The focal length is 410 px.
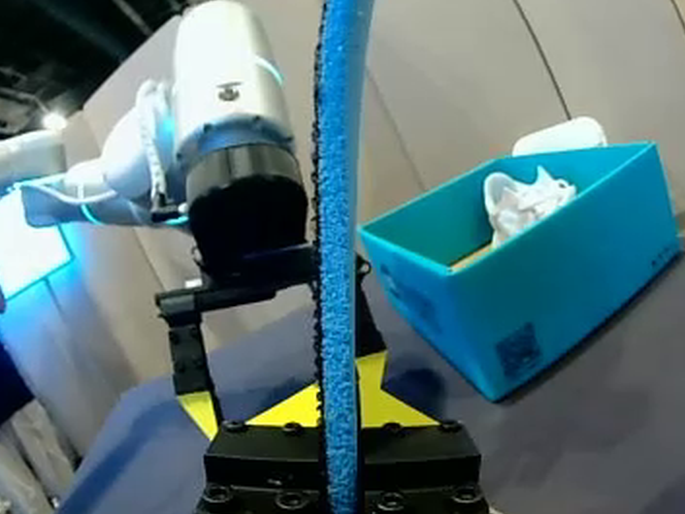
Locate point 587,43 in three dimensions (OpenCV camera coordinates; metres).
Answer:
(1.144, -0.976, 1.464)

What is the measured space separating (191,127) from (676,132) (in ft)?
7.108

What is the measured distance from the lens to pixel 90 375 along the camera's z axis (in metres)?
1.849

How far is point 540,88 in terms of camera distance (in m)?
1.633

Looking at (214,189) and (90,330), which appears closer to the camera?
(214,189)

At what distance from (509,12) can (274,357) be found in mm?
1786

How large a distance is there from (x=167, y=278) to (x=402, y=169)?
125.4 centimetres

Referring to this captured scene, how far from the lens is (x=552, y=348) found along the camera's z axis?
34.7cm

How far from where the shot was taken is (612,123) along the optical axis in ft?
5.148

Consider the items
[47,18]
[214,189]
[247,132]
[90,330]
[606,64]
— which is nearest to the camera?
[214,189]

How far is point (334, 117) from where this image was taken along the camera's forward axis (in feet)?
0.229

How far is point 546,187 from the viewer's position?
1.652 feet

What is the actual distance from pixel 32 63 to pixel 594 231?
6.512 m

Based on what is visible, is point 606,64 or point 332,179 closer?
point 332,179

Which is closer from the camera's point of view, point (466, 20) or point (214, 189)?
point (214, 189)

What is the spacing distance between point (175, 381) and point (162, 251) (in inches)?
71.35

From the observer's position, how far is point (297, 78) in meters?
1.622

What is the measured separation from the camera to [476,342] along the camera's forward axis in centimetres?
33.5

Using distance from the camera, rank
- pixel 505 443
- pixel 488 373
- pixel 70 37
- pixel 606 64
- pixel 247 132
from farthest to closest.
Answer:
pixel 70 37 → pixel 606 64 → pixel 488 373 → pixel 505 443 → pixel 247 132

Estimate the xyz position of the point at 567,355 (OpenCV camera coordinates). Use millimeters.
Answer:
(219, 100, 350)

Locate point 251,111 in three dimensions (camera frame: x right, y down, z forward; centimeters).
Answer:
(-6.3, -10.0, 26.5)

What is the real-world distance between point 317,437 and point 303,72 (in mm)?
1763

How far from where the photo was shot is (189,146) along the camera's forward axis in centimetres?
26.0
